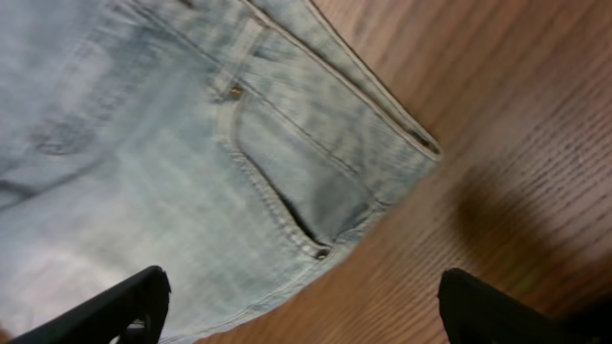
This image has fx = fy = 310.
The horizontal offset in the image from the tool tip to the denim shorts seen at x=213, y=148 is six centimetres to the left.
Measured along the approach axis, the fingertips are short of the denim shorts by twelve centimetres.
